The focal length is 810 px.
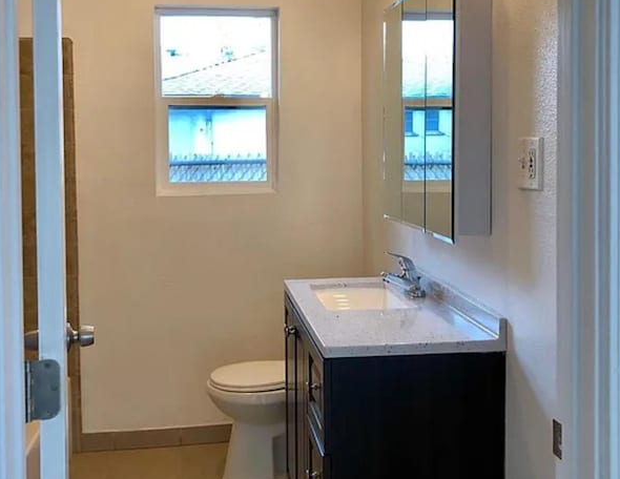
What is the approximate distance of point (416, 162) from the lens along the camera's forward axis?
266cm

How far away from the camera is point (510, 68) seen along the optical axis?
80.7 inches

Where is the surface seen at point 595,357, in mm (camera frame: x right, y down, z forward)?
(370, 153, 1048)

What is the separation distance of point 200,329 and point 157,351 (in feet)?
0.73

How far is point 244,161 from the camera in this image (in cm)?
382

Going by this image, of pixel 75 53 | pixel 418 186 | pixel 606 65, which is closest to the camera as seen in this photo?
pixel 606 65

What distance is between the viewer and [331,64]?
12.3ft

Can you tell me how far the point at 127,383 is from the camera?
12.2 feet

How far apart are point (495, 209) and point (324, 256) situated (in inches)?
68.1

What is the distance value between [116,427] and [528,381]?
235 cm

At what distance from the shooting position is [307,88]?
3.75 meters

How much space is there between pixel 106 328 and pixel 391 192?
152 centimetres

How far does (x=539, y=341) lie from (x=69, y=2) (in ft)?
8.59

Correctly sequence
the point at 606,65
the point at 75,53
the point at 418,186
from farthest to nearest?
the point at 75,53
the point at 418,186
the point at 606,65

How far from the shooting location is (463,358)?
2.08 m

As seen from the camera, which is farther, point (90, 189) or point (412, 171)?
point (90, 189)

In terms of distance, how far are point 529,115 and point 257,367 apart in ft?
6.04

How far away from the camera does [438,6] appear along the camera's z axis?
2349mm

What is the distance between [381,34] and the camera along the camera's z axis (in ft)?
11.0

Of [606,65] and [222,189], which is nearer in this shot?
[606,65]

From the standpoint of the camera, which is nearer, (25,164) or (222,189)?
(25,164)

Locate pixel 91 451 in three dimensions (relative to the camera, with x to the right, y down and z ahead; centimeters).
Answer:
(-101, 98, 371)

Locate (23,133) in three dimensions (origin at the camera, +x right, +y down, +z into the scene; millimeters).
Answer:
(-423, -156, 1186)
